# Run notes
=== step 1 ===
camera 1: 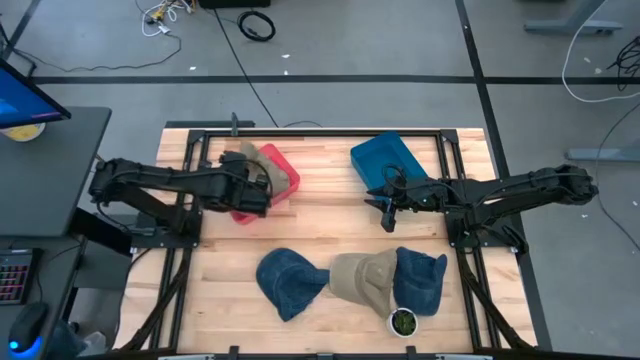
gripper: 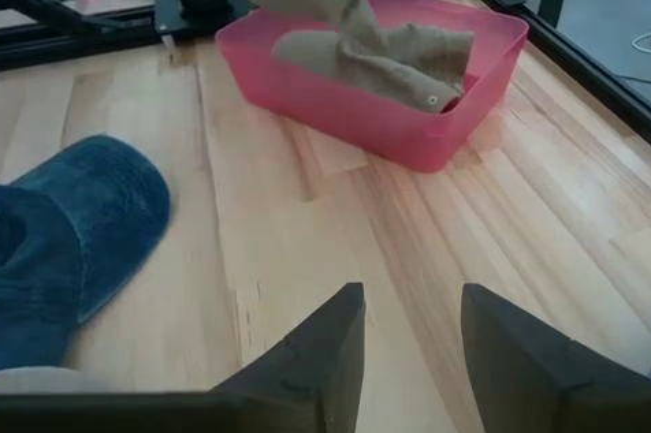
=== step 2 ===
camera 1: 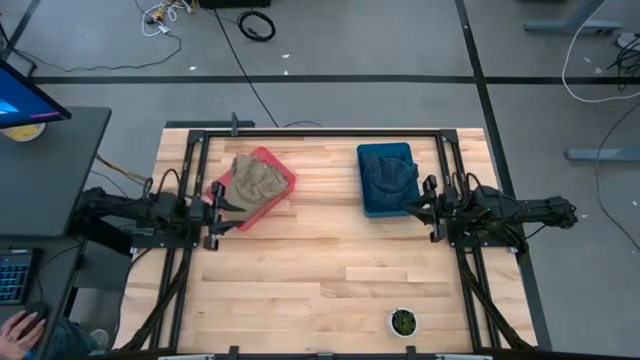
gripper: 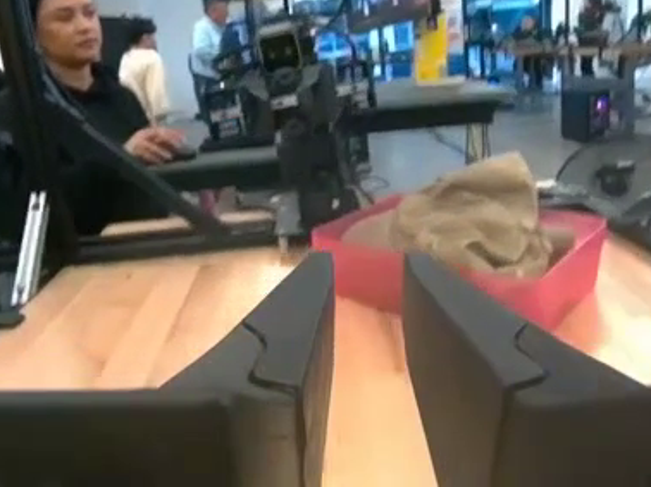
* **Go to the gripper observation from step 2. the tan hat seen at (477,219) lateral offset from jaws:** Right by 13.8 cm
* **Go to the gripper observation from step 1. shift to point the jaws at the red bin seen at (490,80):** Right by 8.6 cm; up by 4.0 cm
